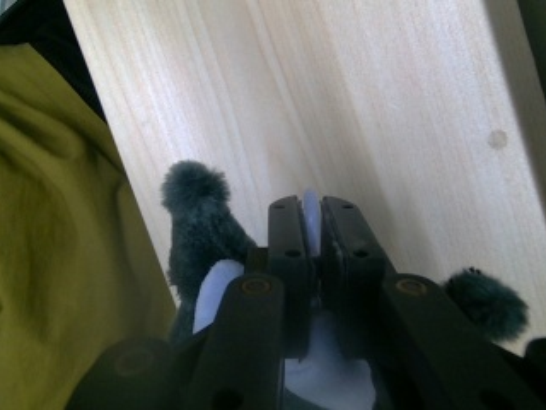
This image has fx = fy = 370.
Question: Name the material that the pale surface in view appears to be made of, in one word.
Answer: Wood

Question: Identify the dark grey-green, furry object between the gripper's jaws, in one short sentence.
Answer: It is a plush toy with a pale patch.

Question: is the olive-yellow garment seen at x=9, y=224 behind the toy seen at x=309, y=212 depth-wise
Format: JSON
Answer: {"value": true}

Question: Tell which is farther away: the point at x=222, y=158 or the point at x=81, y=265. Format: JSON
Answer: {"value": "point at x=81, y=265"}

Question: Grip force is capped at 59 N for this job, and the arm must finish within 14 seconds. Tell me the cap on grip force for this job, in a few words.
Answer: 59 N

Question: Which is farther from the spot the photo was taken from, the point at x=384, y=328 or the point at x=200, y=125? Format: JSON
Answer: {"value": "point at x=200, y=125"}

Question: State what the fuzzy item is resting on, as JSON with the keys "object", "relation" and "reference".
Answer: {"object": "plush toy", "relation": "on", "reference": "light wooden board"}

